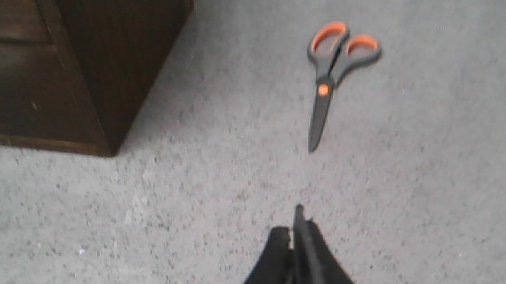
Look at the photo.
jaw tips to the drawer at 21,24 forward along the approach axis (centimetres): 19.1
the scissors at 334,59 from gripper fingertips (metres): 0.390
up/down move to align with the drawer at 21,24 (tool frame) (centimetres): up 3.7
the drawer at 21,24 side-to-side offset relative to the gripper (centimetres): left 17.1
